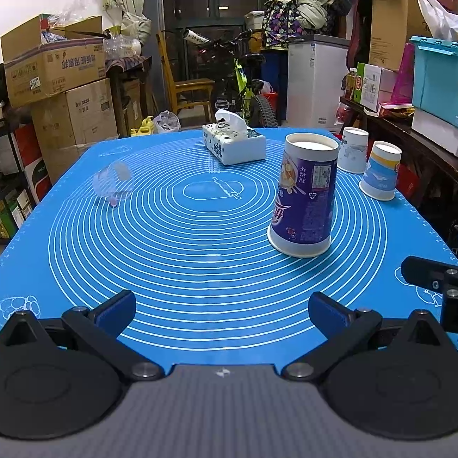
### If I add a logo on one half, which half makes it overlap the tall purple paper cup, right or left?
right

### Treating the picture as a map oriented with north at the top, which is further south: the bicycle or the tall purple paper cup?
the tall purple paper cup

### With +z pointing forward from the camera, does the tall purple paper cup have the lesser z coordinate compared with the bicycle?
yes

### Would the tall purple paper cup lead if the tall purple paper cup and the bicycle got reeled in toward the camera together?
yes

### Scanning this photo from top to bottom, which do you reach first, the tall purple paper cup or the bicycle?
the bicycle

### Does moving the tall purple paper cup to the image centre require increasing its x-coordinate?
no

